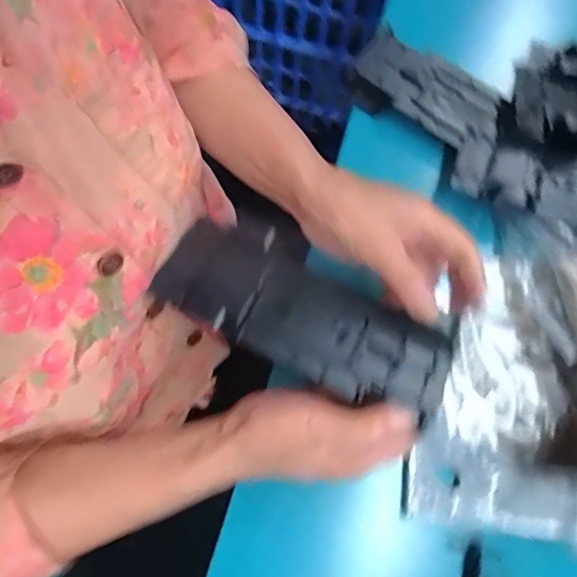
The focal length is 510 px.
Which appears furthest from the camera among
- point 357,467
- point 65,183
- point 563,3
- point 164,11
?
point 563,3

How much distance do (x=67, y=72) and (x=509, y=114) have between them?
1.079ft

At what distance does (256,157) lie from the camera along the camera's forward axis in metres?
0.348

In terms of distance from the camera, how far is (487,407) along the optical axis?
1.201 ft

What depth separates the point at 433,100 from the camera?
42.5 cm

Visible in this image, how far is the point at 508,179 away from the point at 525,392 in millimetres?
163

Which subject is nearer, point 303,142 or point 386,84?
point 303,142

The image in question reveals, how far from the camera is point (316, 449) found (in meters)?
0.274

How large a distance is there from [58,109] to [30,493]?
8.28 inches

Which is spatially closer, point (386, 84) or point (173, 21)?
point (173, 21)

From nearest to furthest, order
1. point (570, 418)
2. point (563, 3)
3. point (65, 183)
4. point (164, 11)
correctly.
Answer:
point (65, 183) < point (164, 11) < point (570, 418) < point (563, 3)

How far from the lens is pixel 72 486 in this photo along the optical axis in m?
0.295

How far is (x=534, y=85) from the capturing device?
41.7 cm

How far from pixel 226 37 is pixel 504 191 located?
0.777ft

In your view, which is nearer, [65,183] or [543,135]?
[65,183]

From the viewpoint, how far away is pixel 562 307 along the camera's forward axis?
365 millimetres

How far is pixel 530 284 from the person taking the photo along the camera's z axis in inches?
14.97

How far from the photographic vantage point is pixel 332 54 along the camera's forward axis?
2.193 ft

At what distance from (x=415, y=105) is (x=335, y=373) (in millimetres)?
246

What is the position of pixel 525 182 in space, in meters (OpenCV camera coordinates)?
(0.183, -0.082, 0.391)

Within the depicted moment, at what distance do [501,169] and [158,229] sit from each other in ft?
0.889

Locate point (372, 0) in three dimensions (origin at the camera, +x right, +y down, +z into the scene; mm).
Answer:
(96, -331, 580)

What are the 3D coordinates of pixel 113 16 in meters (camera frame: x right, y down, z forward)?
(-0.091, -0.141, 0.261)
